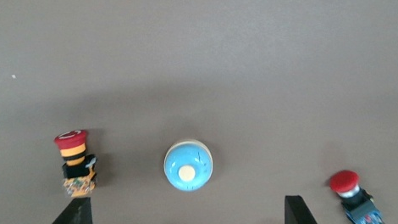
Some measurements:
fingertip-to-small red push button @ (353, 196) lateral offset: 19.7 cm right.
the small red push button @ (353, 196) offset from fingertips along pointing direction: 23.9 cm.
